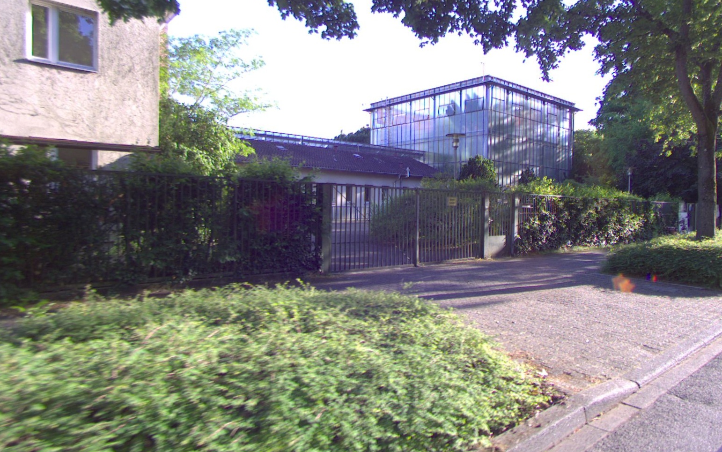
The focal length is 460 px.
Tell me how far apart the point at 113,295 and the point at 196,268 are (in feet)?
3.98

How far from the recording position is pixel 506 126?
39741mm

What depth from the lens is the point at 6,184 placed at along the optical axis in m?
5.68

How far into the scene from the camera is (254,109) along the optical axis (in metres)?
14.9

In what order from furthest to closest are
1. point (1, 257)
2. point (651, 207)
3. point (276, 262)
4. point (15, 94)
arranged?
point (651, 207) → point (15, 94) → point (276, 262) → point (1, 257)

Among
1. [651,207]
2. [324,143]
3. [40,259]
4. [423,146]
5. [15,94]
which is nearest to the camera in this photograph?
[40,259]

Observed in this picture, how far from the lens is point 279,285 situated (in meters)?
7.58

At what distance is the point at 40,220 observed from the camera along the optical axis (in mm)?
5973

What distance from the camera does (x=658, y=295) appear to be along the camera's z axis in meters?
7.58

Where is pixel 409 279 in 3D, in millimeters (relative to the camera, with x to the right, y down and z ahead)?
(890, 923, 8452)

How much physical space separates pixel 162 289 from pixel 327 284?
254 cm

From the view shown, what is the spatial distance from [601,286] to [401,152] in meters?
33.9

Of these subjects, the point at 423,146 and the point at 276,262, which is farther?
the point at 423,146

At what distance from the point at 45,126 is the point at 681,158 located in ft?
98.7

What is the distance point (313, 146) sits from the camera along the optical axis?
3468 cm

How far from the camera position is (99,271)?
6385 mm

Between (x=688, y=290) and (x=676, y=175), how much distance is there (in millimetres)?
23421

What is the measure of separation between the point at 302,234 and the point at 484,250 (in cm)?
544

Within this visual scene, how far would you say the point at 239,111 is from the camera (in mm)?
15220

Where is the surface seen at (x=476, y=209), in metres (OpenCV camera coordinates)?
(2.91, -0.40, 11.61)

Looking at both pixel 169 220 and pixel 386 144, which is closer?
pixel 169 220

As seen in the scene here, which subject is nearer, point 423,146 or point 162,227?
point 162,227

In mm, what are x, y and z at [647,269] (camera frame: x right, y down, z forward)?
(5937, 870, 9552)
